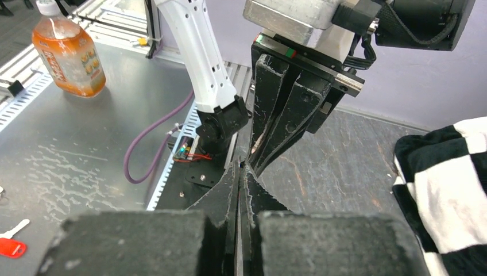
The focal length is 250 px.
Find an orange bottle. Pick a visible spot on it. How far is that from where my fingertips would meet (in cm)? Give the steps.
Where the fingertips would meet: at (239, 166), depth: about 15.0 cm
Orange bottle: at (61, 40), depth: about 46.1 cm
Forward = object depth - fingertip depth = 46.1 - 15.0 = 31.1 cm
Right of the fingertips: about -33.7 cm
Down from the fingertips: about -20.1 cm
Straight-line distance = sqrt(forward^2 + right^2 + down^2) = sqrt(31.1^2 + (-33.7)^2 + (-20.1)^2) = 50.1 cm
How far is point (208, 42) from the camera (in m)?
0.38
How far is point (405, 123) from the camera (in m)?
0.76
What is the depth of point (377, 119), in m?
0.72
